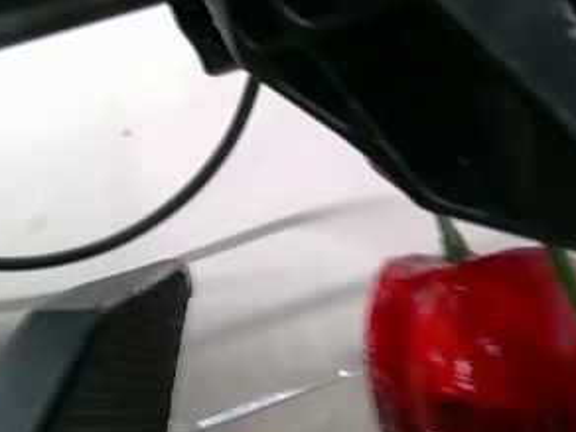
[request] How far away from the viewer does the spot at pixel [466, 125] sit?
[reply] 6.4 cm
[request] I need the actual distance from the spot at pixel [466, 125] to the spot at pixel [492, 361], not the on-screen one.
[reply] 2.9 cm
[request] From the camera, how far is the spot at pixel [523, 403]?
[reply] 7.9 cm
[request] quick q: the spot at pixel [304, 46] farther from cam than the spot at pixel [152, 214]? (yes/no)
[reply] No
[request] Which is closer to where the photo was taken from, the spot at pixel [296, 70] or the spot at pixel [330, 251]?
[reply] The spot at pixel [296, 70]
[request] Estimate the real-world distance between the spot at pixel [152, 214] and the spot at pixel [330, 251].
[reply] 7.8 cm
[request] What's the length of the vector from the spot at pixel [296, 70] to the spot at pixel [304, 46]?
[reply] 0.7 cm
[request] Give me the depth of the spot at pixel [492, 361].
[reply] 8.0 cm
